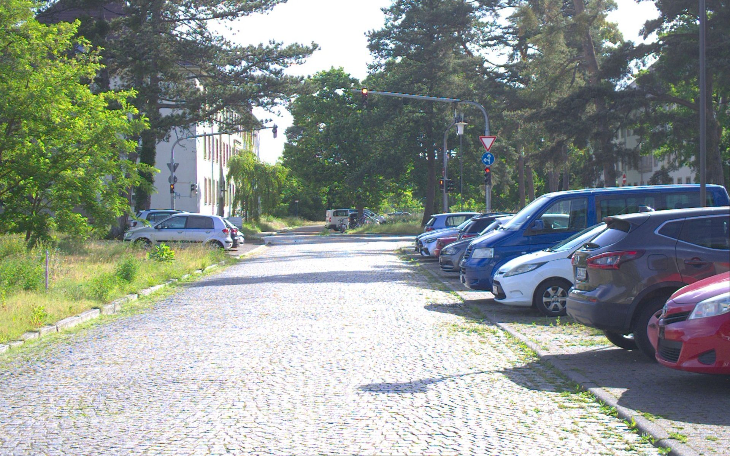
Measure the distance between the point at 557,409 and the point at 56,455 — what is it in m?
4.15

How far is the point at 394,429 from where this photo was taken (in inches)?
360

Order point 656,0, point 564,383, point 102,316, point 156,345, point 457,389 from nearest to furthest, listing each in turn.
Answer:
point 457,389 < point 564,383 < point 156,345 < point 102,316 < point 656,0

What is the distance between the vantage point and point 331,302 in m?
21.9

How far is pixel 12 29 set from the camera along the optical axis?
143ft

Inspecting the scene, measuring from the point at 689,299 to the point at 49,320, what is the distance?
30.3ft

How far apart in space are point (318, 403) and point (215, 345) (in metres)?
4.66

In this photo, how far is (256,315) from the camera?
19223mm

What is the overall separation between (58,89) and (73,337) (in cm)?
2619

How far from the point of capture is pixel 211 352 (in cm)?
1404

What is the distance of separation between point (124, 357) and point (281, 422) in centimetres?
488

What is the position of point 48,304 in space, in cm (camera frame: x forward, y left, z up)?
(2010, 485, -124)

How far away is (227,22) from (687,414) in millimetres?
61436

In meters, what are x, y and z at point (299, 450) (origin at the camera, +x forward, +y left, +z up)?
(8.36, 0.40, -1.45)

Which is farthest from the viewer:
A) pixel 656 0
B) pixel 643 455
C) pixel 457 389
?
pixel 656 0

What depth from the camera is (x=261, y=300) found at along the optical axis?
892 inches

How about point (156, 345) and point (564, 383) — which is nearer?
point (564, 383)

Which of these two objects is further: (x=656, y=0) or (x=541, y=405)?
(x=656, y=0)

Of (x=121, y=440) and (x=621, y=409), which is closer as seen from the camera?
(x=121, y=440)

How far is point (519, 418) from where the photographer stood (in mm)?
9849

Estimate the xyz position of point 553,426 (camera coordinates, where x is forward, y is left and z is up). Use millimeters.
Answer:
(9616, -1406, -1490)

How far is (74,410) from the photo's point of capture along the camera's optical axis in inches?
409

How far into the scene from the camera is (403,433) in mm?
9003
